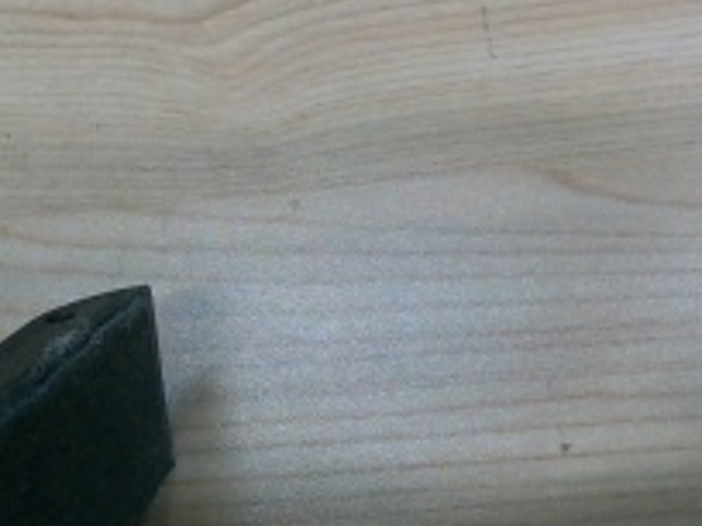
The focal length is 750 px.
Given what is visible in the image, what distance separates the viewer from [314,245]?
109 millimetres

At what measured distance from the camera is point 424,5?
12.5 centimetres

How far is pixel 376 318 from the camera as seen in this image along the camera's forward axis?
103 mm

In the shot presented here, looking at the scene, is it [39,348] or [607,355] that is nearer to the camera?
[39,348]

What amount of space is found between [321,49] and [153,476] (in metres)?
0.071

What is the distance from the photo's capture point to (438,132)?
0.114 metres

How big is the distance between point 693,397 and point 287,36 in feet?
0.276

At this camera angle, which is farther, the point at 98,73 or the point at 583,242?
the point at 98,73

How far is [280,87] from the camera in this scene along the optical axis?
12.2 centimetres

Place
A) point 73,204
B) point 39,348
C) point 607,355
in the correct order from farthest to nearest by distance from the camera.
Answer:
1. point 73,204
2. point 607,355
3. point 39,348

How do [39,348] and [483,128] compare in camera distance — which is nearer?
[39,348]

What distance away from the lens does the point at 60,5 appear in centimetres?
13.4

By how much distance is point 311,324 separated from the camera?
104 mm

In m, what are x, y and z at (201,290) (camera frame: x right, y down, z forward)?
(-0.020, 0.004, 0.109)

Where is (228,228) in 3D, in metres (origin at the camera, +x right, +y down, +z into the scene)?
(-0.017, -0.005, 0.112)

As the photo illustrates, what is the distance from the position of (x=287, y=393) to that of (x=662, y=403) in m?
0.050

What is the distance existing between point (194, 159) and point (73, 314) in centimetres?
4.2

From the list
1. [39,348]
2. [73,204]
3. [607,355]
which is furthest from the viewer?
[73,204]

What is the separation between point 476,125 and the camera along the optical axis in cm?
11.4

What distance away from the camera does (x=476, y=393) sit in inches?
3.82

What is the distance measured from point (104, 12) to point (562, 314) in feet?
0.297

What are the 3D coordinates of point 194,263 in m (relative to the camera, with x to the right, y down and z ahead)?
(-0.022, 0.000, 0.111)

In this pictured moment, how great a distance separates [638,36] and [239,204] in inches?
2.71
